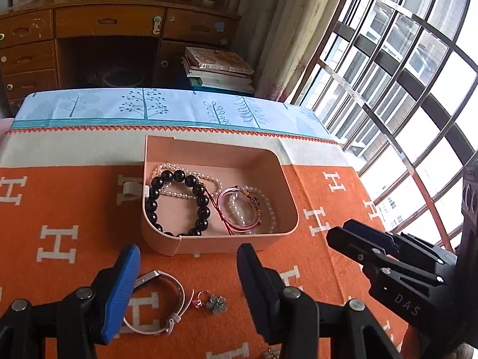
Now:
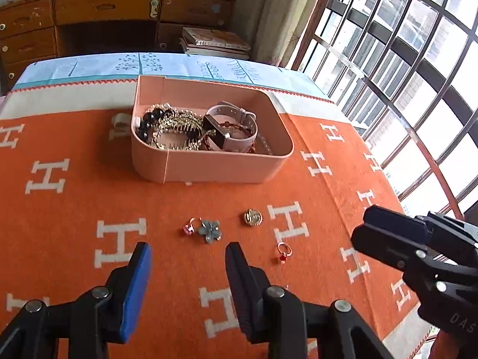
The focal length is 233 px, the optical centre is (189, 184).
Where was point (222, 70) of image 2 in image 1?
[229, 111]
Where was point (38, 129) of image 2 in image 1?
[42, 185]
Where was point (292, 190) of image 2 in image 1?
[292, 254]
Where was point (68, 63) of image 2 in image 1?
[68, 98]
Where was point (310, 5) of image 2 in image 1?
[319, 32]
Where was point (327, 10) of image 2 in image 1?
[334, 34]
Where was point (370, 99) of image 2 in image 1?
[371, 131]
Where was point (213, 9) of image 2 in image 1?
[216, 27]
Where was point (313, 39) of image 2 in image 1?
[317, 63]
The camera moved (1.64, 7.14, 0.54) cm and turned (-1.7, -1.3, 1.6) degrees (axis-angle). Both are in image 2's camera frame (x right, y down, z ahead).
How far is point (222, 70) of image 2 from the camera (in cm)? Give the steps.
Match in image 1: (229, 111)
Lens distortion: too large to triangulate
Estimated depth ≈ 41.7 cm
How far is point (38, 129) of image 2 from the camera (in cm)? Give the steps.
Match in image 1: (42, 185)
Lens distortion: too large to triangulate
Estimated depth ≈ 25.3 cm
